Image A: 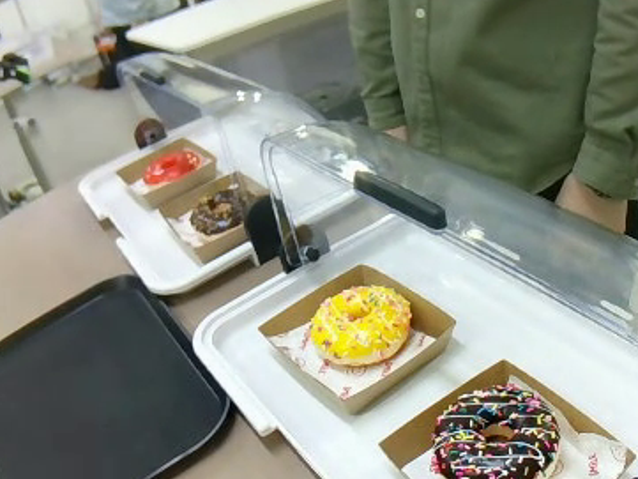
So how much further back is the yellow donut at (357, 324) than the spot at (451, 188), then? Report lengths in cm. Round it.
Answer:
13 centimetres.
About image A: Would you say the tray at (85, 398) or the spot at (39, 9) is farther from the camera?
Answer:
The spot at (39, 9).
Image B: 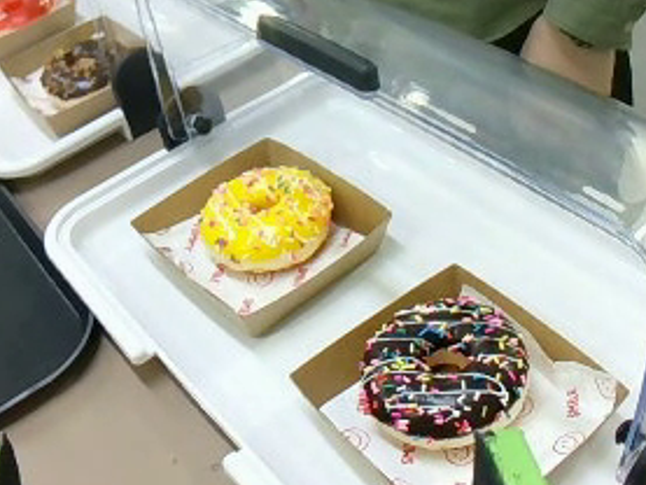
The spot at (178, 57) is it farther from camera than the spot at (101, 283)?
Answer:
Yep.
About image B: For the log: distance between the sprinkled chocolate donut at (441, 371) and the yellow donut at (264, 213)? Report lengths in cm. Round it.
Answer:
18 centimetres.
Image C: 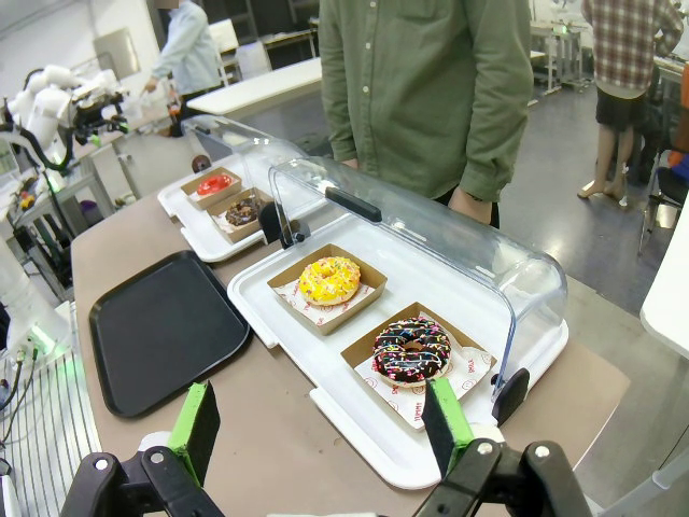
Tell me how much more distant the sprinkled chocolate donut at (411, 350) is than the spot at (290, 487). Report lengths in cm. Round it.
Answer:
6 centimetres.
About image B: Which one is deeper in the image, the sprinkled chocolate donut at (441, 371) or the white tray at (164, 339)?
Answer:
The white tray.
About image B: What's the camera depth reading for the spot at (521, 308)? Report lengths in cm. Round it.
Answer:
48 centimetres.
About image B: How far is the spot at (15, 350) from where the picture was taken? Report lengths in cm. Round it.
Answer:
56 centimetres.
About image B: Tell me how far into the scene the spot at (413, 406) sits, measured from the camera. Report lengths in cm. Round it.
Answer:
44 centimetres.
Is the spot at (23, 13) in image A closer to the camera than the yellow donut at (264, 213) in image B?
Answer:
Nope.
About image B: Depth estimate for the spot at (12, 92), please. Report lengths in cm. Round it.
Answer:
82 centimetres.
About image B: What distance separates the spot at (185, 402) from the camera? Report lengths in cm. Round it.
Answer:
51 centimetres.
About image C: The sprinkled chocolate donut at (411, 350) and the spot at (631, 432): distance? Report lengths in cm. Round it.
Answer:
112 centimetres.
